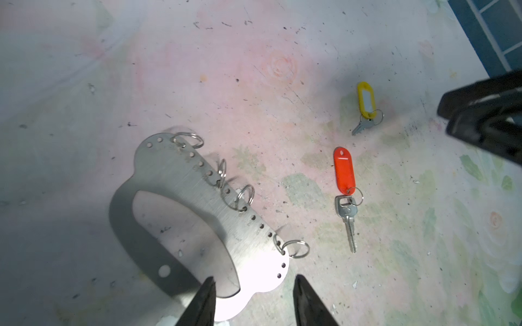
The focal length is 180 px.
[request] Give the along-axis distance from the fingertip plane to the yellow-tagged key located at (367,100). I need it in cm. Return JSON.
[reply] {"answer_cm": 18.1}
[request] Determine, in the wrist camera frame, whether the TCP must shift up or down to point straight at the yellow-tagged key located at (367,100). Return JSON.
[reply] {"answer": "up"}
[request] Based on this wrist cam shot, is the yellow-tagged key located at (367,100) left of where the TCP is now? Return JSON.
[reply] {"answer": false}
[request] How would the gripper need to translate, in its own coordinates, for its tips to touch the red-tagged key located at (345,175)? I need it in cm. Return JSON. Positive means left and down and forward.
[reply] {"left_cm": -9.8, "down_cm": -0.3, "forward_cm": 11.0}
